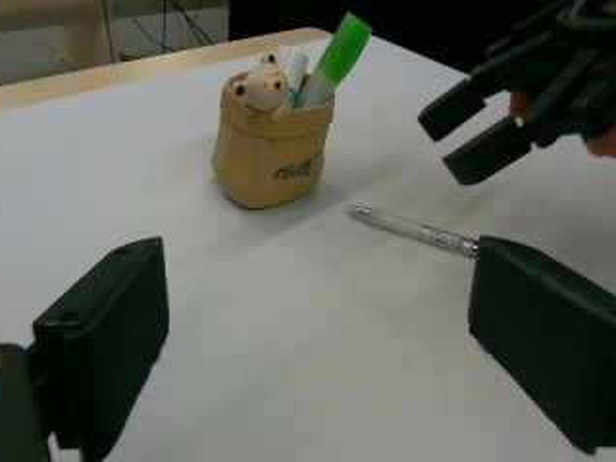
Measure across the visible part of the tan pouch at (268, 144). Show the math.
Actual size ≈ 7.4 cm
Edge pixels: (218, 136), (322, 154)
Size in the image = √((322 − 218)² + (154 − 136)²) = 106 px
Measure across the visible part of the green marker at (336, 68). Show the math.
Actual size ≈ 2.1 cm
Edge pixels: (319, 58), (346, 74)
Size in the image = √((346 − 319)² + (74 − 58)²) = 31 px
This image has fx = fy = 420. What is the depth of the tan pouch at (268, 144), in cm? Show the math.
Distance from the camera = focal length × actual size ÷ size in the image = 420 × 7.4 ÷ 106 = 29.3 cm
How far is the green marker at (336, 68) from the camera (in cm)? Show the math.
Distance from the camera = focal length × actual size ÷ size in the image = 420 × 2.1 ÷ 31 = 28.5 cm
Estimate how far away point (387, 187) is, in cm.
34.8
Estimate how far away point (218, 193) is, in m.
0.315
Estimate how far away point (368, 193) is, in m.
0.339
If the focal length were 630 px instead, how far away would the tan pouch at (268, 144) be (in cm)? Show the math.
Distance from the camera = focal length × actual size ÷ size in the image = 630 × 7.4 ÷ 106 = 44.0 cm
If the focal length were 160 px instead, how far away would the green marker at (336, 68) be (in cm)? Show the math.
Distance from the camera = focal length × actual size ÷ size in the image = 160 × 2.1 ÷ 31 = 10.8 cm
